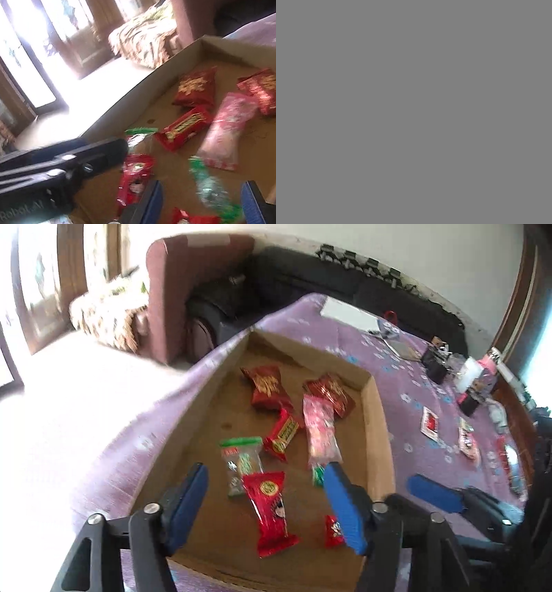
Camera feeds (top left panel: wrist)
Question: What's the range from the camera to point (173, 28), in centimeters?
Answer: About 168.9 cm.

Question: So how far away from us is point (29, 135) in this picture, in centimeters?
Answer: It's roughly 259.1 cm from the lens.

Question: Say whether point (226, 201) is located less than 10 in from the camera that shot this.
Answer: Yes

